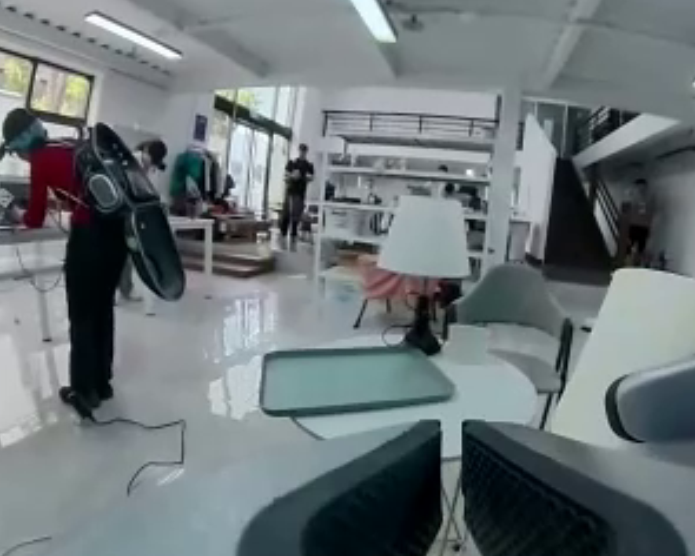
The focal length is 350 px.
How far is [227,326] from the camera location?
2790 millimetres

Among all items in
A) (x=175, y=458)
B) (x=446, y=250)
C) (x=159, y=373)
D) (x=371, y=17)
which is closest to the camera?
(x=446, y=250)

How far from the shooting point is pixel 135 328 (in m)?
2.584

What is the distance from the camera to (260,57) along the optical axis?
13.673 ft

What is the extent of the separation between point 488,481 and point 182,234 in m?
5.078

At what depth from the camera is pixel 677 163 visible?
12.974 ft

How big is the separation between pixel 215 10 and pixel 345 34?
132.4cm

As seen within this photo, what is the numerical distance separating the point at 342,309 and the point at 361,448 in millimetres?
3263

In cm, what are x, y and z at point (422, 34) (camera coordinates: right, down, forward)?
(63.4, -244.0, 305.7)

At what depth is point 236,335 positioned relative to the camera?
2.645m

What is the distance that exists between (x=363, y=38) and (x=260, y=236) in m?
3.253

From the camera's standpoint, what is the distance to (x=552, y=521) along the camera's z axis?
0.061 m

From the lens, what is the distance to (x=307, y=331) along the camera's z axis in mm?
2805

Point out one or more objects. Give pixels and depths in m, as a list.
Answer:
- cup (674, 347): 0.091 m

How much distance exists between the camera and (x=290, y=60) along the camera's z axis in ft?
13.556

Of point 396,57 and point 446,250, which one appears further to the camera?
point 396,57

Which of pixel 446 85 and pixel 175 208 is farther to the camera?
pixel 175 208

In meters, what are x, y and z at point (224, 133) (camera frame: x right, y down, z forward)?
(-1.949, -2.163, 5.337)
